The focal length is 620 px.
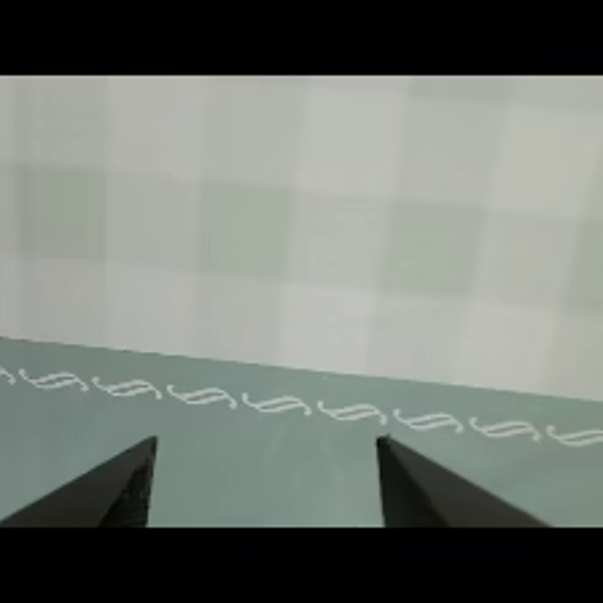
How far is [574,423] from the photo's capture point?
0.947 feet

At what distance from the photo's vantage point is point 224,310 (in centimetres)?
28.2

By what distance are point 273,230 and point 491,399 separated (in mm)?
129

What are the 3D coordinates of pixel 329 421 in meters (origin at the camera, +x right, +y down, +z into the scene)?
(0.033, 0.042, 0.297)

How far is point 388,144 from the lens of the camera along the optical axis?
0.255 m

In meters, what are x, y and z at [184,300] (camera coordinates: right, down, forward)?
(-0.035, -0.016, 0.281)

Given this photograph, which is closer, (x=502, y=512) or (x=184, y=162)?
(x=502, y=512)

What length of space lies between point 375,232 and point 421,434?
3.96 inches

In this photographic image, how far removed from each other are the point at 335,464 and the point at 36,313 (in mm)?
160

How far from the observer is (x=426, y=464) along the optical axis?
0.170 metres

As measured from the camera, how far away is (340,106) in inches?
9.89

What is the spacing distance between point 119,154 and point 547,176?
7.05 inches

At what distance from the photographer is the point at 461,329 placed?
27.9cm

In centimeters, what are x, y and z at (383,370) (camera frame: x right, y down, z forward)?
(5.7, 1.6, 28.7)

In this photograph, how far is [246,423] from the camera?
0.301 meters

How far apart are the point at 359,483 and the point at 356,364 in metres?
0.063

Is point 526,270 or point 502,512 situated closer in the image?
point 502,512

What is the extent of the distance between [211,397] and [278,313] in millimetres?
53

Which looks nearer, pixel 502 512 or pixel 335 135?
pixel 502 512

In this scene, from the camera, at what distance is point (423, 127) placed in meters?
0.252

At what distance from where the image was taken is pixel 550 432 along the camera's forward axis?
0.291 meters
